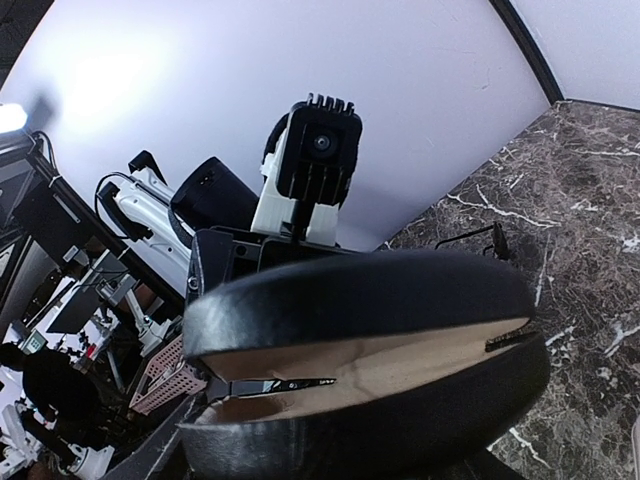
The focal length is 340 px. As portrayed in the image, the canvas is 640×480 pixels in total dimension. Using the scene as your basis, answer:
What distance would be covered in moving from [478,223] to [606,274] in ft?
0.82

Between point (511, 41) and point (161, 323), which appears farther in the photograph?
point (161, 323)

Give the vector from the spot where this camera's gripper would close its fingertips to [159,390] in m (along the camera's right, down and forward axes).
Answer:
(-0.379, 0.323, 0.655)

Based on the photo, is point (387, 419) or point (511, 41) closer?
point (387, 419)

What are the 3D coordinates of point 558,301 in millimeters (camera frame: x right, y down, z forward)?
(277, 68, 310)

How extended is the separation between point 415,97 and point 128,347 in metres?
3.65

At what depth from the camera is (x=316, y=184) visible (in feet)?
0.57

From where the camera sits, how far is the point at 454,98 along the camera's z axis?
0.63 metres

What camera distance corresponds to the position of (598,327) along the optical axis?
25.1 cm

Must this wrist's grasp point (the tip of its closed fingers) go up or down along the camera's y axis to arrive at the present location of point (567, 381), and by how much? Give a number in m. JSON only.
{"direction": "down", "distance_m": 0.081}

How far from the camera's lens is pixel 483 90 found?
623mm

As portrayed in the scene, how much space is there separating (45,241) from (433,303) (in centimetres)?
104.7

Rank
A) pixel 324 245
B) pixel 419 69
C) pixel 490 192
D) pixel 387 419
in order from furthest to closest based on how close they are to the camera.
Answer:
pixel 419 69, pixel 490 192, pixel 324 245, pixel 387 419

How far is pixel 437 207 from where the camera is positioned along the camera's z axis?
64.8 centimetres

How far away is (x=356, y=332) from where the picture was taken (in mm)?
40

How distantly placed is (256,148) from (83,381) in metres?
2.58

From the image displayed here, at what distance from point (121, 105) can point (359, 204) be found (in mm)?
554

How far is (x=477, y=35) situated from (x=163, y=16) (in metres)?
0.65

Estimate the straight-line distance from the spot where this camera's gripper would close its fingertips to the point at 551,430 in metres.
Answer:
0.28

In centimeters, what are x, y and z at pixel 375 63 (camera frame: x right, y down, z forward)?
(12.7, -34.7, 60.2)

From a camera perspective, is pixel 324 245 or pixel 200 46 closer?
pixel 324 245

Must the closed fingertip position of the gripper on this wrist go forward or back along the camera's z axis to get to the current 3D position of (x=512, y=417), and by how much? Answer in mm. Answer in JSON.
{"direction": "back", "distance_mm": 52}

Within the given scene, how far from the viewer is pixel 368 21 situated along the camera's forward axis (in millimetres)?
568

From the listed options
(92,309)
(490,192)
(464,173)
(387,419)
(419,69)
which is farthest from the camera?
(92,309)

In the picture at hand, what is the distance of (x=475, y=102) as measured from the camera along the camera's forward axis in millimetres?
633

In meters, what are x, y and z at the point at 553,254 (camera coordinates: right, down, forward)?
(0.306, 0.017, 0.358)

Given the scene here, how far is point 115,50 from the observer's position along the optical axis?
56.0 centimetres
